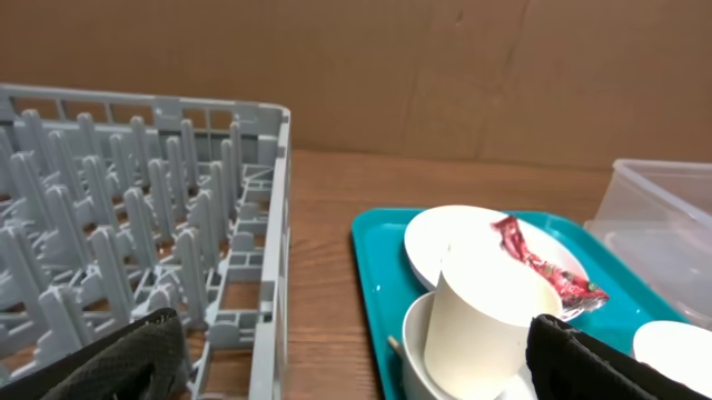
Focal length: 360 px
Is the fingertip distance to the red wrapper @ <582, 295> shorter than 18 centimeters? Return JSON.
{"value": false}
pointing at the small white dish @ <671, 343>: required horizontal and vertical move
[centimeters] Return JSON. Use signs: + is right and up.
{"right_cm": 23.8, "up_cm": -14.4}
Where along the depth axis is the small white dish @ <671, 343>, counting from the camera? [centimeters] Return JSON.
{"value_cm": 27.0}
